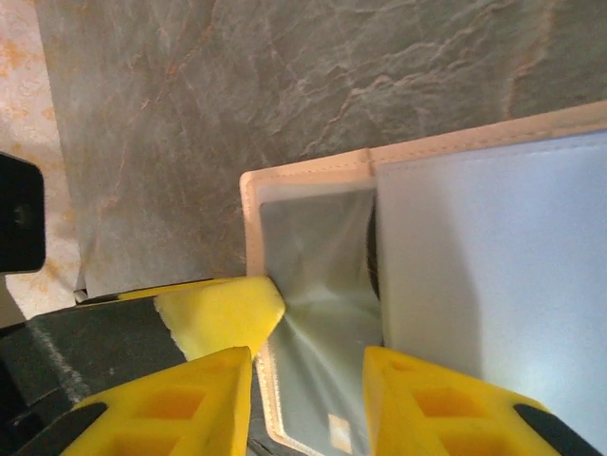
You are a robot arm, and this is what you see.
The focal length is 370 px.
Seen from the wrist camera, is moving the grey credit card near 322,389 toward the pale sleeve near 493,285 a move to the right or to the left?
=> right
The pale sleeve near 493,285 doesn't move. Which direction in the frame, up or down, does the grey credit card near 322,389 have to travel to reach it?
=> up
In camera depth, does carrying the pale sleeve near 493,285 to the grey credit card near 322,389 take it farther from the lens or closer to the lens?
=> farther
